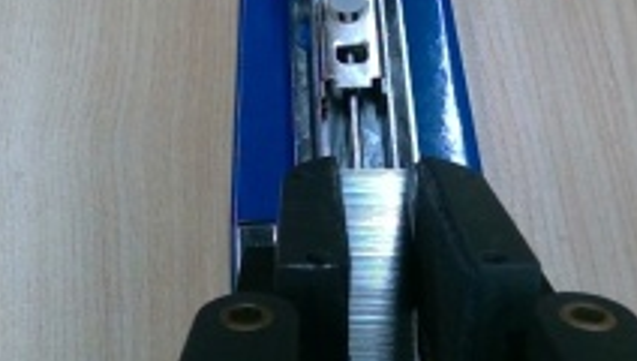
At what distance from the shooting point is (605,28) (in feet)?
0.529

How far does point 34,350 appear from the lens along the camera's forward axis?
14.9 cm

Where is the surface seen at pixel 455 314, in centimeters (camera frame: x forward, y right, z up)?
(7.7, 1.6, -1.6)

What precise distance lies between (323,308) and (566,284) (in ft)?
0.297

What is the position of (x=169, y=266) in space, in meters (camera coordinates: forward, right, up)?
(0.152, -0.035, -0.020)

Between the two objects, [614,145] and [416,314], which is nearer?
[416,314]

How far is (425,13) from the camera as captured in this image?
151 mm

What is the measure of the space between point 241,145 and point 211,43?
3.4 cm

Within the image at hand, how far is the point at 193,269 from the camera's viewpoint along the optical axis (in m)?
0.152

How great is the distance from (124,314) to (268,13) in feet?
0.254

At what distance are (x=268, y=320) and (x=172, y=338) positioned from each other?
86mm

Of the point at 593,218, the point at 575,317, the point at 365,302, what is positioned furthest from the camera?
the point at 593,218

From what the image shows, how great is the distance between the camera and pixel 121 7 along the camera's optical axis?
17.0 cm

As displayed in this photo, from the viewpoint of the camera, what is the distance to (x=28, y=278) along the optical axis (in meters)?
0.153

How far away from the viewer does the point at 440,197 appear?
0.296 feet

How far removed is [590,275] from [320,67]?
0.077m

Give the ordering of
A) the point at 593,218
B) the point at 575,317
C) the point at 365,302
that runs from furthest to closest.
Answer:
the point at 593,218 > the point at 365,302 > the point at 575,317

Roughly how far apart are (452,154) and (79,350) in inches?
3.73

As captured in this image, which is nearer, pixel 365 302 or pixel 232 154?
pixel 365 302

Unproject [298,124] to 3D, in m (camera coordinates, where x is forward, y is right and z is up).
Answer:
(0.139, -0.004, 0.012)

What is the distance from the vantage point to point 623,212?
150 mm

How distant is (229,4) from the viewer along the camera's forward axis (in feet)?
0.552

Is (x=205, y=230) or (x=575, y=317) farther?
(x=205, y=230)
